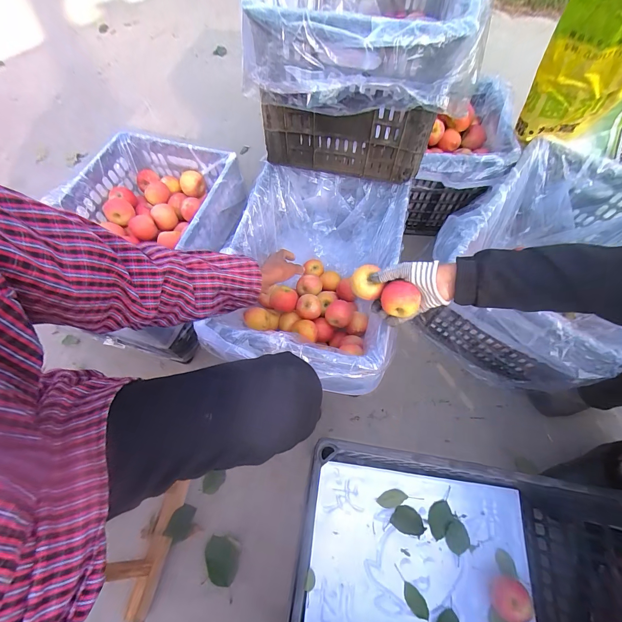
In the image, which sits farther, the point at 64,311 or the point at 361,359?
the point at 361,359

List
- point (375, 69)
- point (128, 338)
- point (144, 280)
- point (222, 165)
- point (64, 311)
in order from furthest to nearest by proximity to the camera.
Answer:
point (222, 165)
point (128, 338)
point (375, 69)
point (144, 280)
point (64, 311)

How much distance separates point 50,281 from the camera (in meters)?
0.250

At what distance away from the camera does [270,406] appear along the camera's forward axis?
1.008ft

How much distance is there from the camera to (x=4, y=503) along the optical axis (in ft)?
0.604

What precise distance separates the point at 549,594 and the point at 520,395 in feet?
1.195

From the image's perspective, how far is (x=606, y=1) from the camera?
42.9 centimetres

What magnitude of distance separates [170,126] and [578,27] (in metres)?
1.210

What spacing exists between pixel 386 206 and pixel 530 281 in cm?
40.3

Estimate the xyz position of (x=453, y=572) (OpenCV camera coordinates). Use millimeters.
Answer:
(277, 508, 589)

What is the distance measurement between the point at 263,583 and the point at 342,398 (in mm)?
383

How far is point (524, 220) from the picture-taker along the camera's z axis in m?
0.778

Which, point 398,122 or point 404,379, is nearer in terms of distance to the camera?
point 398,122

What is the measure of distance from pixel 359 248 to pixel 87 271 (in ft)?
1.976

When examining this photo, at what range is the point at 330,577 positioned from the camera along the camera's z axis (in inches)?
22.77

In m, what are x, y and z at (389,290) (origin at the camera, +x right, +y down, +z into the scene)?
(0.128, -0.034, 0.496)

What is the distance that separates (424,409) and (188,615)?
0.624 metres

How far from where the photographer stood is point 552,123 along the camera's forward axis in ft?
2.094

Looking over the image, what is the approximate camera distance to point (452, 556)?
59.9cm

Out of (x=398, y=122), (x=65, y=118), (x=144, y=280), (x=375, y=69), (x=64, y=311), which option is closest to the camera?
(x=64, y=311)

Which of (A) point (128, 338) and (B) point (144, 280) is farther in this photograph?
(A) point (128, 338)

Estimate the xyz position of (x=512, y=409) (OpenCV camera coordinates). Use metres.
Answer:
(0.465, 0.228, 0.703)

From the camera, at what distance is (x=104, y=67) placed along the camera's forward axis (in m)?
1.311
